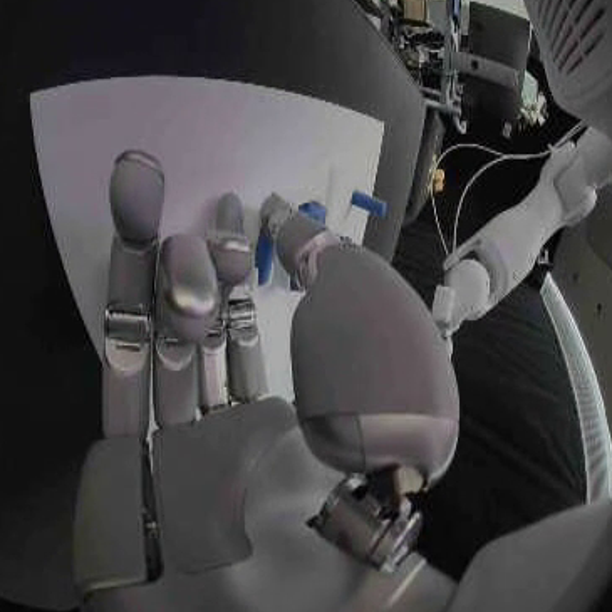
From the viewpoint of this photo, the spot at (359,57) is 185 mm away.
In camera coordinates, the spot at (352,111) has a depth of 207 mm.
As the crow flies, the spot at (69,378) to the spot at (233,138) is 155 mm.
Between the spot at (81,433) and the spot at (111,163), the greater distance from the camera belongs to the spot at (81,433).
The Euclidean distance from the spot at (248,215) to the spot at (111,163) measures 94 mm.
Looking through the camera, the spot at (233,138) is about 113 mm away.
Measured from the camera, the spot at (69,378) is 82 mm away.
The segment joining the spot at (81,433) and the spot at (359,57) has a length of 376 mm.
